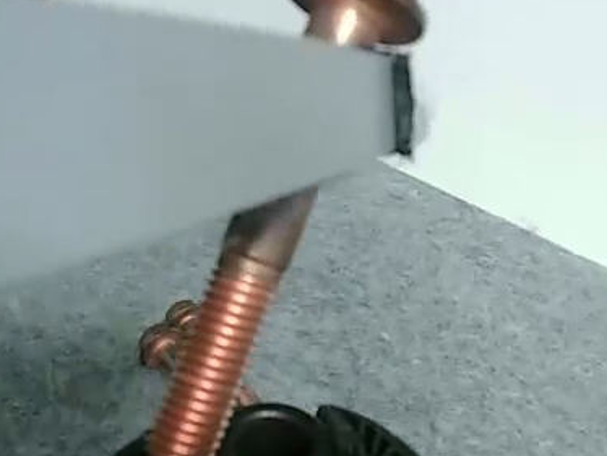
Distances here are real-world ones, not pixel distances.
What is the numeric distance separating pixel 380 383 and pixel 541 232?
220mm

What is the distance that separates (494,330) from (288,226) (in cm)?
29.0

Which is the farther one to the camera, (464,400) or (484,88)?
(484,88)

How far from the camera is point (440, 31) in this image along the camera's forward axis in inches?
19.68

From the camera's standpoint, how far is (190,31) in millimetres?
65

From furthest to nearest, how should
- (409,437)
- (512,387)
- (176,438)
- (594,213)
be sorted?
(594,213) → (512,387) → (409,437) → (176,438)

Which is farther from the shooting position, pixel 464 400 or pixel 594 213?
pixel 594 213

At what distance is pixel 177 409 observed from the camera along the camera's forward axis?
9.9 centimetres

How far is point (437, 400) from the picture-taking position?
314mm

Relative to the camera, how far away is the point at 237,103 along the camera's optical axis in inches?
2.74

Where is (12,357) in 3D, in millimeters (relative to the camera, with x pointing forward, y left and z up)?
(290, 116, -52)

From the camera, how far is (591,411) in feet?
1.079

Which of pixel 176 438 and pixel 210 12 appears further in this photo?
pixel 210 12

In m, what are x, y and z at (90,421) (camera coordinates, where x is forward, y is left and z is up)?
(0.267, 0.079, -0.071)

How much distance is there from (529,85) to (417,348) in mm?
213

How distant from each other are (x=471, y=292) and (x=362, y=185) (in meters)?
0.135

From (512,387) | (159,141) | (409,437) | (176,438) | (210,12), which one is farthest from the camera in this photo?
(210,12)

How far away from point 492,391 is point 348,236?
0.472ft

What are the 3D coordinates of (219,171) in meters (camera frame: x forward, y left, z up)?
(0.068, 0.008, 0.005)

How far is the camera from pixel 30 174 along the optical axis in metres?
0.051

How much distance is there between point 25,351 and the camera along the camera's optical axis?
29.4cm

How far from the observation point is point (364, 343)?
0.343 meters

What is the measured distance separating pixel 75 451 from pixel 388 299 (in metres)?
0.184
